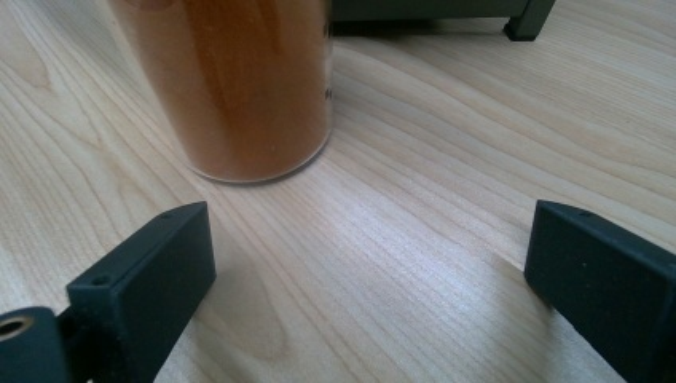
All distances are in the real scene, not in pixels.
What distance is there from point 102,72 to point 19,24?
0.209 ft

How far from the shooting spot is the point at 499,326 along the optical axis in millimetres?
90

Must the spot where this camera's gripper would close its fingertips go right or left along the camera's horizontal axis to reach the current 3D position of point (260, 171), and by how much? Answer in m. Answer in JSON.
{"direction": "left", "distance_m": 0.033}

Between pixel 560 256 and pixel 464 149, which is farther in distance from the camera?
pixel 464 149

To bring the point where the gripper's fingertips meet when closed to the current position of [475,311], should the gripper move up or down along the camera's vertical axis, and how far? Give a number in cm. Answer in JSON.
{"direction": "down", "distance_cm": 2.6}

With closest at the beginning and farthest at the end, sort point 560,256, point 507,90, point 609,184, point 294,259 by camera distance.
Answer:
1. point 560,256
2. point 294,259
3. point 609,184
4. point 507,90

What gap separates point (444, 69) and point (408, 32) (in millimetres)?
36

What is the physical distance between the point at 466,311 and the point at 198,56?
0.302 ft

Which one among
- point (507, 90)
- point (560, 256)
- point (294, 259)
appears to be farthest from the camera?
point (507, 90)

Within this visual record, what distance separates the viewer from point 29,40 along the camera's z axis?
16.1cm

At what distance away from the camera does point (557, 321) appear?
91 mm

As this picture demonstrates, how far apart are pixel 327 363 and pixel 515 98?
0.132 metres

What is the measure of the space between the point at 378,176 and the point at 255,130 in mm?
45

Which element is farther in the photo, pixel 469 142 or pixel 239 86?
pixel 469 142

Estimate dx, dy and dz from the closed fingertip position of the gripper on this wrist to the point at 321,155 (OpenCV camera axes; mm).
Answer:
(-15, -19, 12)

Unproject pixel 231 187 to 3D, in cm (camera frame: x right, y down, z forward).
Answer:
(-3.5, -0.1, 11.4)

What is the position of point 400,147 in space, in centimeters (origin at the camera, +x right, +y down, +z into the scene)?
(2.3, -1.6, 12.8)

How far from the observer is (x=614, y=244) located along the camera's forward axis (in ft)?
0.201

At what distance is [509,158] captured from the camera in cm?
12.6

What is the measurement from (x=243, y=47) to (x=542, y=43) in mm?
171

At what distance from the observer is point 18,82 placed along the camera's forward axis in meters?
0.143

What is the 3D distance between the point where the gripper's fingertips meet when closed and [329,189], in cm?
1.4

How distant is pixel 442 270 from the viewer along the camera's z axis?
0.099 metres

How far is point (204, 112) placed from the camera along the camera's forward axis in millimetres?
91

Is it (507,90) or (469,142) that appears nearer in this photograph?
(469,142)

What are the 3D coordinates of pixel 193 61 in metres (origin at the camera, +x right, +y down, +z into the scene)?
(-0.033, -0.030, 0.080)

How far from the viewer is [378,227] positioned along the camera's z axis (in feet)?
0.351
